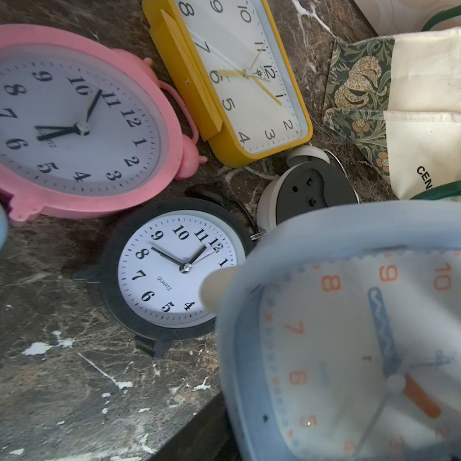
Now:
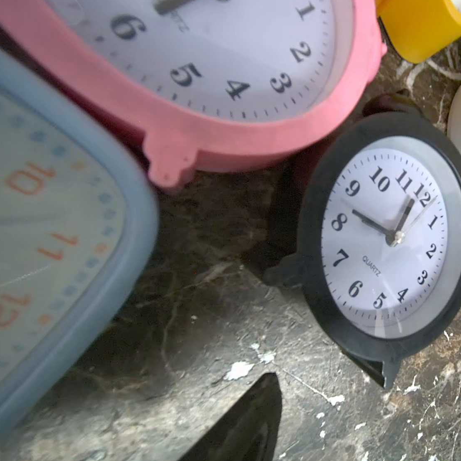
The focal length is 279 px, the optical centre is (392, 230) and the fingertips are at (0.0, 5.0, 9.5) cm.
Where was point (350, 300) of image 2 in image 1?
[142, 303]
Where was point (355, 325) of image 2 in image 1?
[140, 316]
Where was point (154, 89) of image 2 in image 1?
[24, 173]
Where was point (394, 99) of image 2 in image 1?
[206, 187]
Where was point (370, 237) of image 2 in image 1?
[167, 266]
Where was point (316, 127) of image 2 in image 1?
[128, 201]
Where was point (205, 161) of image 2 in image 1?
[48, 211]
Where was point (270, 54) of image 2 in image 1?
[109, 161]
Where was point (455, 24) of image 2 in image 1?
[245, 156]
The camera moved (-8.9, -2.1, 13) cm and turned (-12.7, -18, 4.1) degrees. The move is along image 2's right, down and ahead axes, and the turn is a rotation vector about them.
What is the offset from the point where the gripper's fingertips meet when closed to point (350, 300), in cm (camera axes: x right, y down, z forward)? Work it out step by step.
Same point in image 1: (142, 303)
Lens distortion: small
Corrected for the turn = (142, 303) rotated by (12.7, 18, -4.1) degrees = (276, 243)
Parallax in x = 276 - 350 = -74 px
Pixels from centre = 276 - 392 = -116 px
Depth = (focal length · move right - pixels from centre · move ahead) / parallax = (279 · (-8.9) - (-116) · 13) / (-74) = (-2483.1 - (-1508)) / (-74) = -975.1 / (-74) = 13.2 cm
Right of the camera ≈ -1.9 cm
Down from the camera ≈ 3.1 cm
From the fingertips = (right, down, depth) - fingertips = (-1.9, 3.1, 13.2) - (0.0, 5.0, 9.5) = (-1.9, -1.9, 3.7) cm
Would the fingertips close on that exact spot? no
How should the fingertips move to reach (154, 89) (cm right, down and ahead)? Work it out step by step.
Same point in image 1: (24, 173)
Lens distortion: small
Corrected for the turn = (24, 173) rotated by (12.7, 18, -4.1) degrees = (183, 149)
Parallax in y = 149 - 89 = 60 px
Pixels from centre = 149 - 230 = -81 px
Depth = (focal length · move down - pixels from centre · move ahead) / parallax = (279 · (-2.1) - (-81) · 13) / 60 = (-585.9 - (-1053)) / 60 = 467.1 / 60 = 7.8 cm
Right of the camera ≈ -6.7 cm
Down from the camera ≈ -3.7 cm
From the fingertips = (right, down, depth) - fingertips = (-6.7, -3.7, 7.8) - (0.0, 5.0, 9.5) = (-6.7, -8.7, -1.7) cm
Would the fingertips close on that exact spot? no
